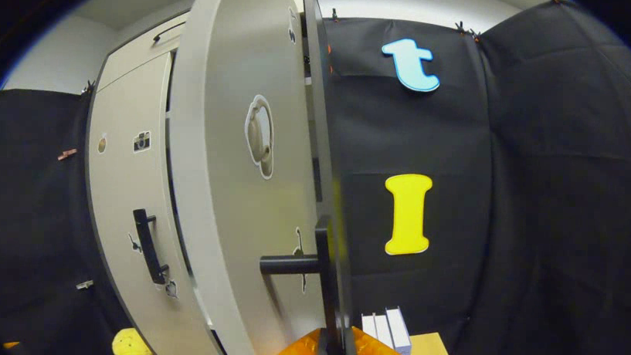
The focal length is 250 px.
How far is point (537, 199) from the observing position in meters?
0.561

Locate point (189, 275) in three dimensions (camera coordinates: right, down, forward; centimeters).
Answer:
(-23.5, 19.1, 37.6)

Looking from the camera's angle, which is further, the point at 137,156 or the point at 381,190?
the point at 381,190

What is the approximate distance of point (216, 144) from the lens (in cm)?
8.2

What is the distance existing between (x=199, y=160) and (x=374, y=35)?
985 millimetres

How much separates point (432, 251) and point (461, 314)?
37.3cm

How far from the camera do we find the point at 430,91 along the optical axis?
759mm

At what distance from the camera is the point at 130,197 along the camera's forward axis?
1.226 feet

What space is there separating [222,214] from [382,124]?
0.768 metres

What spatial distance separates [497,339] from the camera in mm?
562

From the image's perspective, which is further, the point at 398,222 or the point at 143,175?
the point at 398,222

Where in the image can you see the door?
(235, 189)

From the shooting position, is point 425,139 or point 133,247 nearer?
point 133,247

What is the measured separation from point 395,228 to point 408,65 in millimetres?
667

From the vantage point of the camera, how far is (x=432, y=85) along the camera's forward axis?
76.1 centimetres

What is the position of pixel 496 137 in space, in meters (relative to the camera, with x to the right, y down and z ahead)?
(0.651, -0.201, 0.727)

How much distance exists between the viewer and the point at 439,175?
750mm

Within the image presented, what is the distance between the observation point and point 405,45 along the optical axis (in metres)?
0.773
